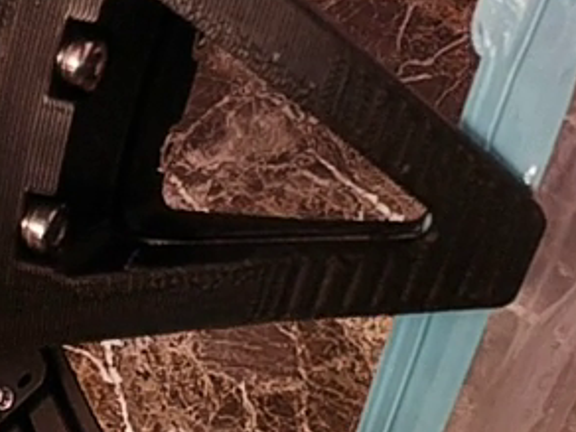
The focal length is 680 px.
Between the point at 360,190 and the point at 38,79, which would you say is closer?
the point at 38,79

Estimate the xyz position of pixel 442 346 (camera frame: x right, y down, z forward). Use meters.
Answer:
(0.023, 0.020, 0.099)

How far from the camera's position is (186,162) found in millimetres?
396

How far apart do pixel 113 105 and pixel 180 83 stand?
0.023 m

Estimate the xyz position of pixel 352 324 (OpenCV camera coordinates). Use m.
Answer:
(0.030, 0.051, 0.312)

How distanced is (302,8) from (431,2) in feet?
1.097

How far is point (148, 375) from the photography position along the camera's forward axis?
34.1cm

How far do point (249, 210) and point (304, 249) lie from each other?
0.903ft

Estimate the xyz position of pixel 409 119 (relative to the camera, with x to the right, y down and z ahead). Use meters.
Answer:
(0.015, -0.012, 0.082)

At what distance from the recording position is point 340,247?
3.53 inches

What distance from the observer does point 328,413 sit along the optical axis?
29.7 cm

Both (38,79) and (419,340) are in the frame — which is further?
(419,340)

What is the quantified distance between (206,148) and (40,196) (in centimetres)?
31.5

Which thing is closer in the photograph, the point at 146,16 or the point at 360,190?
the point at 146,16

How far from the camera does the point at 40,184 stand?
8.0 centimetres

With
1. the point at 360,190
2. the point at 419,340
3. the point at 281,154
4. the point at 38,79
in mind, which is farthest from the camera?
the point at 281,154

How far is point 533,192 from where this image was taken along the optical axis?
0.291ft

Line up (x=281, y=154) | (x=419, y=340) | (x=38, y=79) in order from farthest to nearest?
1. (x=281, y=154)
2. (x=419, y=340)
3. (x=38, y=79)

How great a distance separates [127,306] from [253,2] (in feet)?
0.134

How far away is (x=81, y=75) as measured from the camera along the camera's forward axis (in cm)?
7.7

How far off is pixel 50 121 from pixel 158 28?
0.023 meters

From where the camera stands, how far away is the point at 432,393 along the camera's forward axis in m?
0.102

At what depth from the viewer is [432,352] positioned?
100mm
